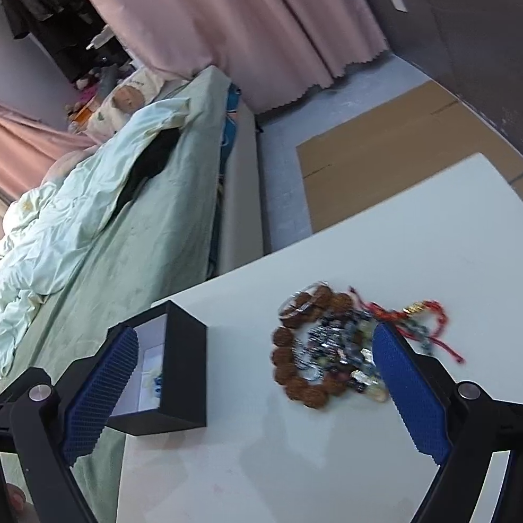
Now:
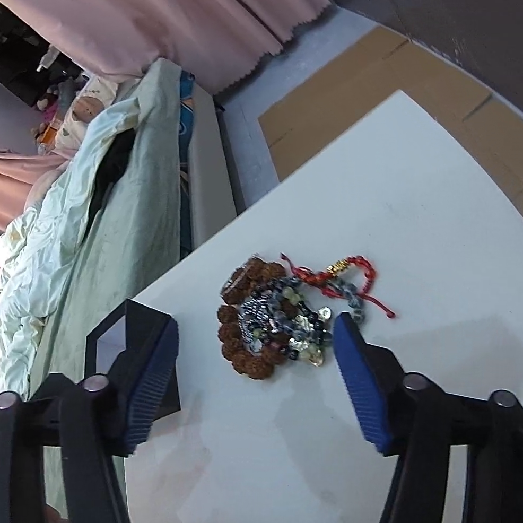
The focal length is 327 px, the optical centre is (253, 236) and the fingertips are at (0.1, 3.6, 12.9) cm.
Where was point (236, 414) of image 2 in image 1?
[276, 440]
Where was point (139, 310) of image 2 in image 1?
[178, 313]
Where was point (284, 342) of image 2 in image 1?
[348, 374]
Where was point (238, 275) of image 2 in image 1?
[306, 300]
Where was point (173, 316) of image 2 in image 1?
[210, 327]
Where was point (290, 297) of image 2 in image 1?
[366, 330]
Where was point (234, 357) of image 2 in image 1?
[288, 382]
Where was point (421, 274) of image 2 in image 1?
[489, 326]
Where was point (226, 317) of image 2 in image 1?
[283, 340]
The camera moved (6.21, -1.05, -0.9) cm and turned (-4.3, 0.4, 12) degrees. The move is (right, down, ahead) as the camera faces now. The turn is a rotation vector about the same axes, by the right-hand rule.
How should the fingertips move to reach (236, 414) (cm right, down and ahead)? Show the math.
In image 1: (276, 440)
Lens distortion: too large to triangulate
Depth by eye ≈ 24.2 cm
Right of the camera ≈ -1.4 cm
Down from the camera ≈ 14.7 cm
From the fingertips = (right, down, depth) − fingertips = (-1.4, 14.7, 24.2) − (0.1, 3.6, 12.9) = (-1.5, 11.1, 11.3) cm
Between the fingers? no
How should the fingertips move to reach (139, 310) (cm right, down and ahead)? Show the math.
In image 1: (178, 313)
Lens distortion: too large to triangulate
Depth by eye ≈ 33.0 cm
Right of the camera ≈ -12.2 cm
Down from the camera ≈ 7.9 cm
From the fingertips = (right, down, depth) − fingertips = (-12.2, 7.9, 33.0) − (0.1, 3.6, 12.9) = (-12.3, 4.3, 20.1) cm
Between the fingers? no
